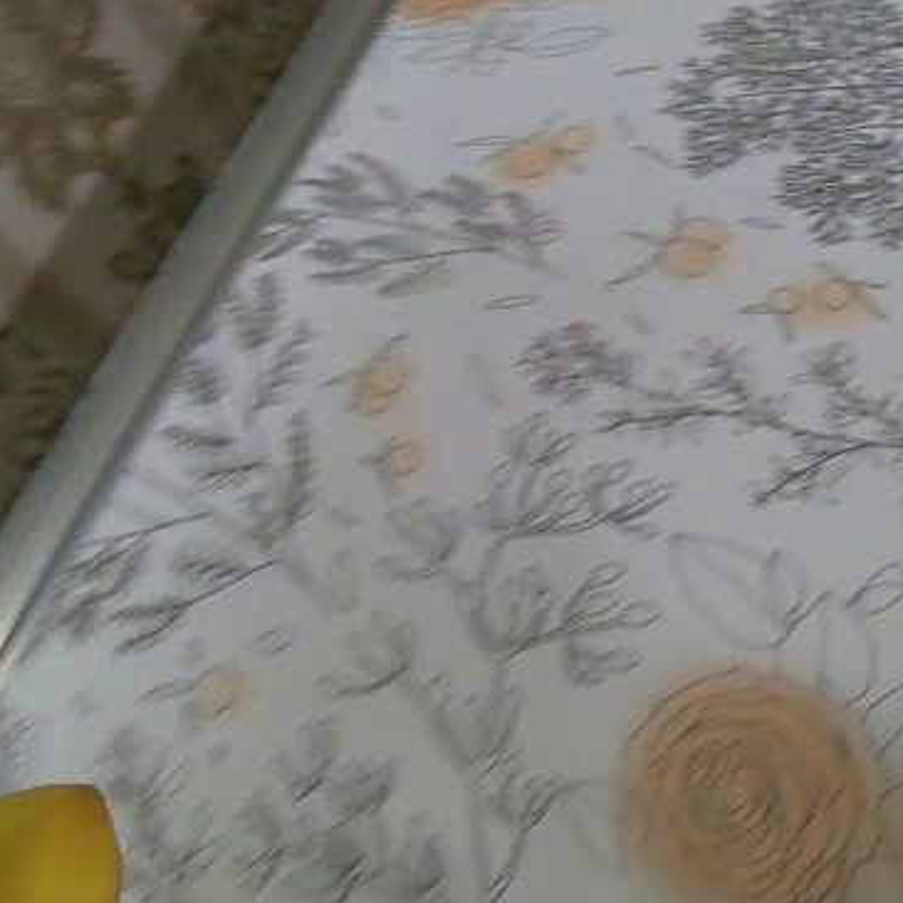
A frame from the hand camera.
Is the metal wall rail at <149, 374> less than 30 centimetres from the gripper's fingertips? Yes.
